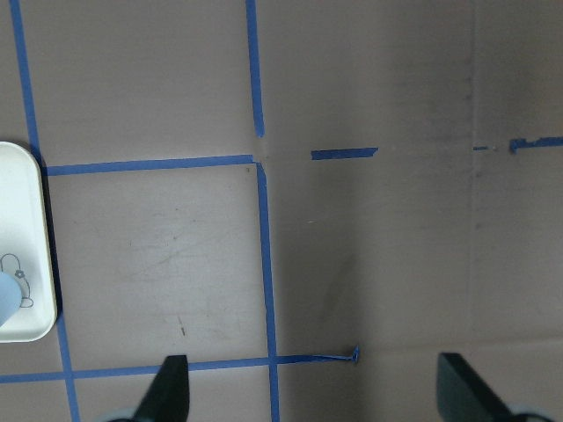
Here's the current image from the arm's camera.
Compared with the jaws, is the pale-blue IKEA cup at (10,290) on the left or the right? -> Left
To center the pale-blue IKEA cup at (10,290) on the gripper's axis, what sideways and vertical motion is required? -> Left 31.0 cm, then down 5.7 cm
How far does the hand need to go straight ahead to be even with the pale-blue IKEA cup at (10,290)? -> About 27.8 cm
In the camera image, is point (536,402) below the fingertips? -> Yes
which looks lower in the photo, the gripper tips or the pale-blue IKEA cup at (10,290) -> The gripper tips
